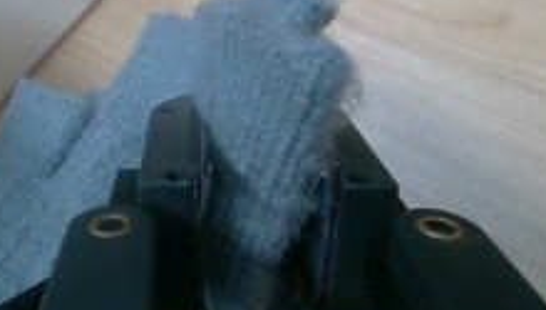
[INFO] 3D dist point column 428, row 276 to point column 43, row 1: 0.27 meters
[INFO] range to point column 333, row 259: 0.08 meters
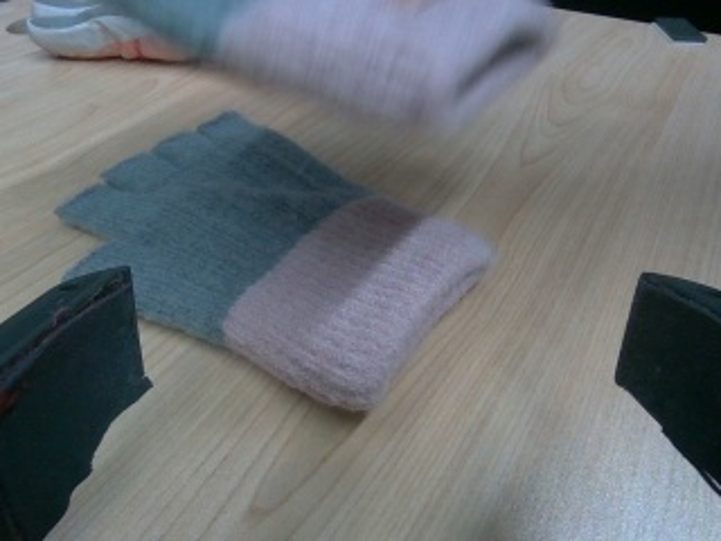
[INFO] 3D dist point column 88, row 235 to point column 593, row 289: 0.19 meters
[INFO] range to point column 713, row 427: 0.07 meters
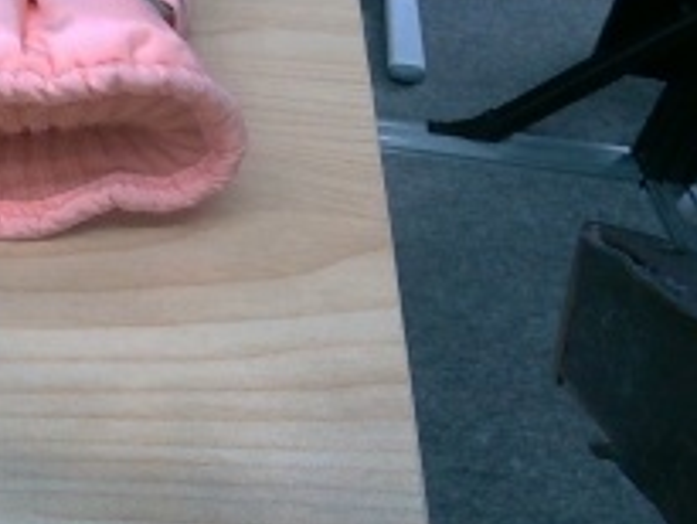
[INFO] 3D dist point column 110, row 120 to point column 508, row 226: 1.08 meters
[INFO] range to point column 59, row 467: 0.13 meters
